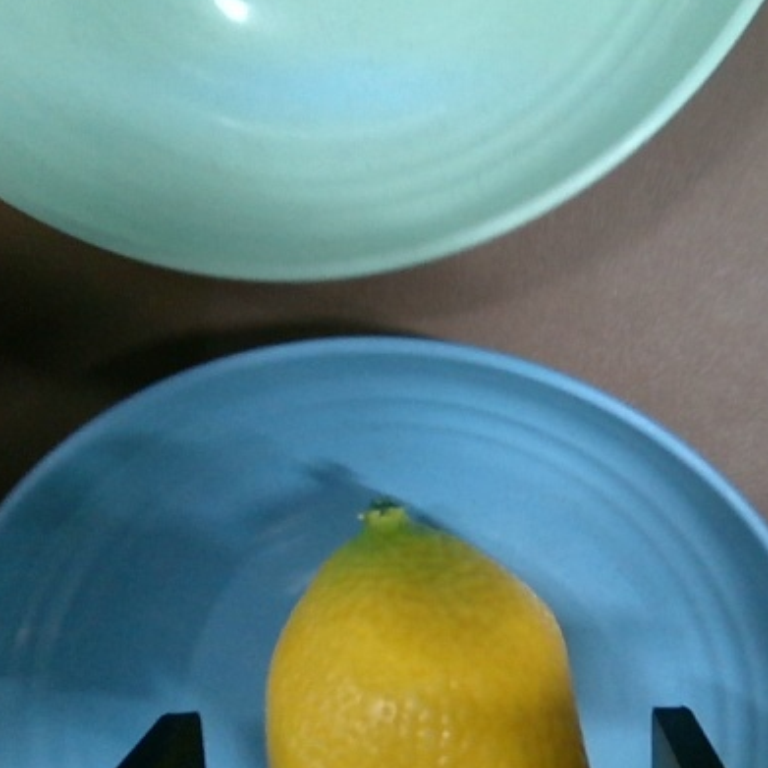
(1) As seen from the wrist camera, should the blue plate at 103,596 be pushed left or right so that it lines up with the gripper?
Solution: right
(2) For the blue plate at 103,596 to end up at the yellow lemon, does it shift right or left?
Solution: right
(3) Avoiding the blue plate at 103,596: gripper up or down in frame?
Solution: down
